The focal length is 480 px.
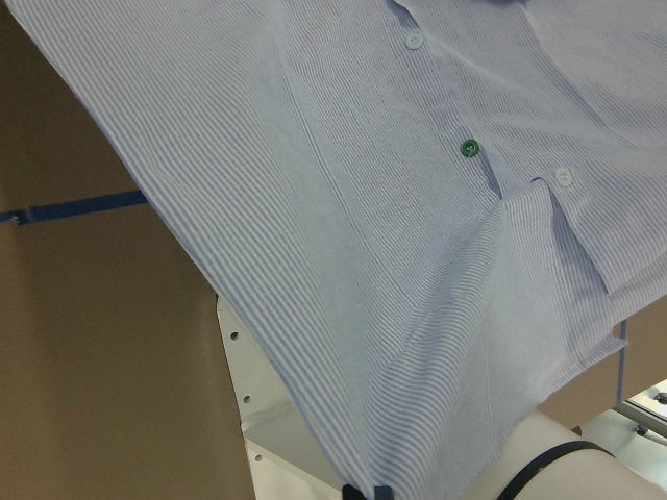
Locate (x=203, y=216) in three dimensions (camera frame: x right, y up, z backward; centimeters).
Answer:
(-5.7, 1.6, -21.1)

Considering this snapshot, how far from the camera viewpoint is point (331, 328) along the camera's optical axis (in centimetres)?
20.5

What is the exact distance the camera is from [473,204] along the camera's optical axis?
0.300 metres

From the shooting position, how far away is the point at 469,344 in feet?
0.786

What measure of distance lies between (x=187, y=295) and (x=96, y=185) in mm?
102

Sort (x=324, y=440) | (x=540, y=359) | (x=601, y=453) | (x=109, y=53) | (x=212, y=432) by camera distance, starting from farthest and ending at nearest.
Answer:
1. (x=212, y=432)
2. (x=540, y=359)
3. (x=109, y=53)
4. (x=601, y=453)
5. (x=324, y=440)

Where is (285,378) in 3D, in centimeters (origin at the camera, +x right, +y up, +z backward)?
(-1.9, -4.8, -18.6)

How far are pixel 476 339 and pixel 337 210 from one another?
3.98 inches

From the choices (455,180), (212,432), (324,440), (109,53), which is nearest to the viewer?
(324,440)

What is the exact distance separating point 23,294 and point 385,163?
10.03 inches

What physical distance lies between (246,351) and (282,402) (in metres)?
0.063

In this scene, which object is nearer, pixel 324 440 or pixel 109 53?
pixel 324 440

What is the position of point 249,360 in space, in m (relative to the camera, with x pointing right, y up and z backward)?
(-0.070, -0.090, -0.403)

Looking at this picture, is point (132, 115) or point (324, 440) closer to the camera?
point (324, 440)

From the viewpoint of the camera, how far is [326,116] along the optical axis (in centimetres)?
29.6

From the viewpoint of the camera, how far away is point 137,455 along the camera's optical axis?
0.382m

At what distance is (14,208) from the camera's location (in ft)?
1.024

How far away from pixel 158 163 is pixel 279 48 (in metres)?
0.122

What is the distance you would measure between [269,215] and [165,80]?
9.0 centimetres

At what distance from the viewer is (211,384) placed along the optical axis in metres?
0.397

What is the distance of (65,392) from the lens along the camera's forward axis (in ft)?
1.143

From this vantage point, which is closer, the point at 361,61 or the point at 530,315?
the point at 530,315

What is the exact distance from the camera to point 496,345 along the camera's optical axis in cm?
25.7
